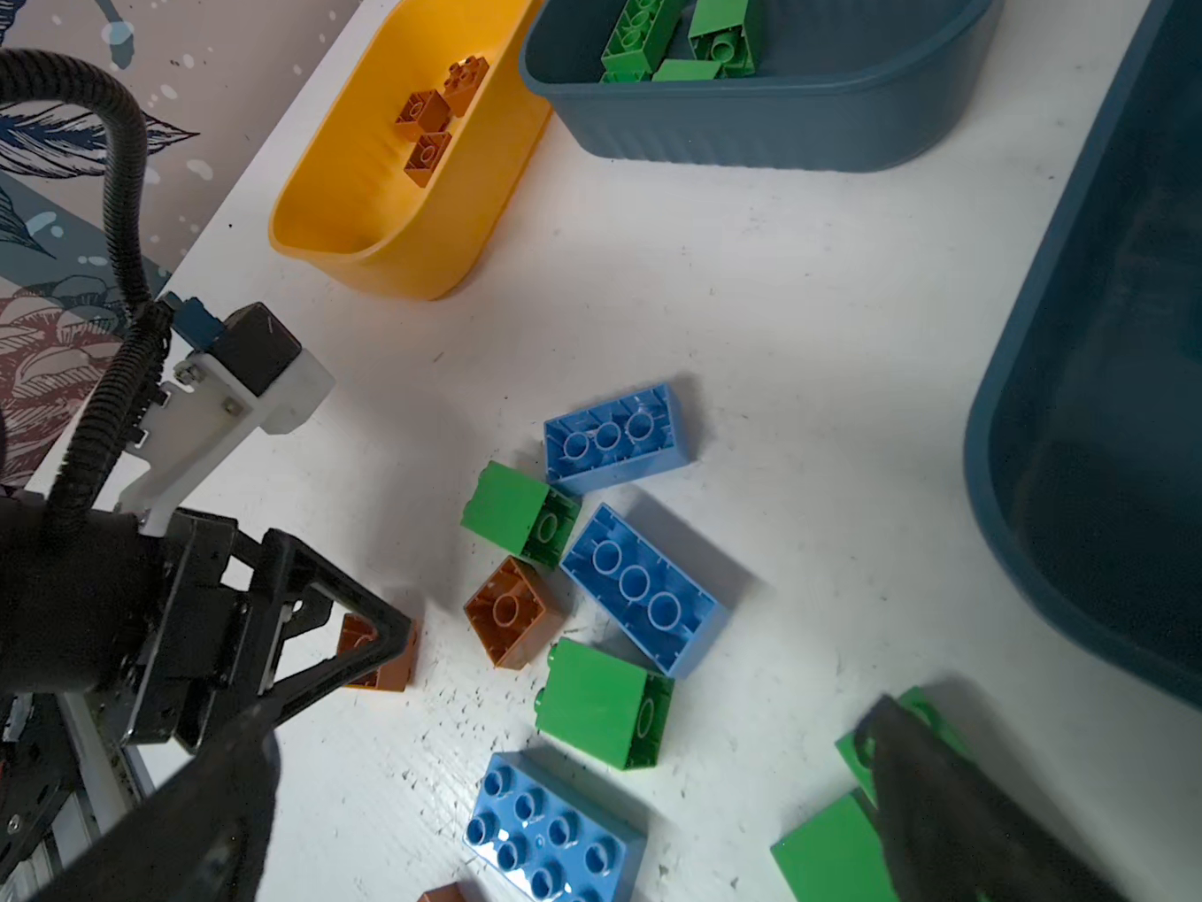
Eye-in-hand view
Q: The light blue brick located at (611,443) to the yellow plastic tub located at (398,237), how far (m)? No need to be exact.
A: Best guess: 0.17 m.
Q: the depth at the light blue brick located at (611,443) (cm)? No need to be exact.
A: 28 cm.
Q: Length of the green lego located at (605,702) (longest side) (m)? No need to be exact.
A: 0.05 m.
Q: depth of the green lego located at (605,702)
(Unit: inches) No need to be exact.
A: It's about 8 in away.
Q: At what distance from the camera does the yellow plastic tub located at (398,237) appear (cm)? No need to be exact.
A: Looks like 34 cm.
